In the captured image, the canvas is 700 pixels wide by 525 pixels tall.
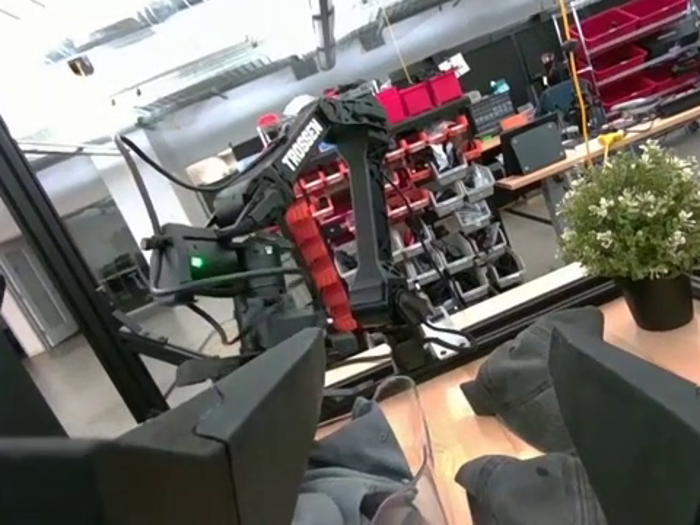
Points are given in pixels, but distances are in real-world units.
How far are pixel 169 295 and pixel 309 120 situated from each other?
11.41 inches

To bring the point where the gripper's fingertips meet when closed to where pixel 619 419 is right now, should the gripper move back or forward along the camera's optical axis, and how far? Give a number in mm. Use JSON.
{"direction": "back", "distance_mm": 34}

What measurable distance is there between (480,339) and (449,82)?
1820 millimetres

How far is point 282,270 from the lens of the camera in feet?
1.653

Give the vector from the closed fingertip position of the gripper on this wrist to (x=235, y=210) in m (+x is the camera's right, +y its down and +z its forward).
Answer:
(-0.136, -0.072, 0.385)

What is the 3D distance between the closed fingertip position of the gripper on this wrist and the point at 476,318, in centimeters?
68.1

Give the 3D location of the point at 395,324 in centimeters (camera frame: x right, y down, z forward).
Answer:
(6.5, 8.6, 65.2)

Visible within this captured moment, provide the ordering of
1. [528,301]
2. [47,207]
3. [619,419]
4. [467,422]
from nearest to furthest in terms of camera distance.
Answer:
[619,419]
[467,422]
[47,207]
[528,301]

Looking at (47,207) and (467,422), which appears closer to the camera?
(467,422)

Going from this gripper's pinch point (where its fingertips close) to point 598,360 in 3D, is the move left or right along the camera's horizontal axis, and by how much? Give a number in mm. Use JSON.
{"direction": "right", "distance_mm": 25}

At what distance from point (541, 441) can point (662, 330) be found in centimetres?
22.7

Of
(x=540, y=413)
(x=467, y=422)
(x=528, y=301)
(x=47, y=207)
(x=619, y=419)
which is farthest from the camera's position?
(x=528, y=301)

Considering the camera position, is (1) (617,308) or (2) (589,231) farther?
(1) (617,308)

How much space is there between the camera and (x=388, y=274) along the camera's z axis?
2.106 feet

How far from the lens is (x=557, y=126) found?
7.261 feet

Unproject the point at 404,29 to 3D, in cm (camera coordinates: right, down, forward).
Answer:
(54.7, -230.0, 460.9)

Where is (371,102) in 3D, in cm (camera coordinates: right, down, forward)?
(3.2, -23.0, 67.7)

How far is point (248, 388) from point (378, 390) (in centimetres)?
61.4

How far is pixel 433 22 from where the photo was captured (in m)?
4.560

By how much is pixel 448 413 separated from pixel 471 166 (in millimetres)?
1835

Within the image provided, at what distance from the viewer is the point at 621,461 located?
0.074 meters

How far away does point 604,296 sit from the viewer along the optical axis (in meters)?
0.650

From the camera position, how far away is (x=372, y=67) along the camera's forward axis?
185.84 inches

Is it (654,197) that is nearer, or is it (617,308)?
(654,197)

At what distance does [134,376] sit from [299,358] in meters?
0.644

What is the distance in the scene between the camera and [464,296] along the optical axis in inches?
91.28

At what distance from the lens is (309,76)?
15.810ft
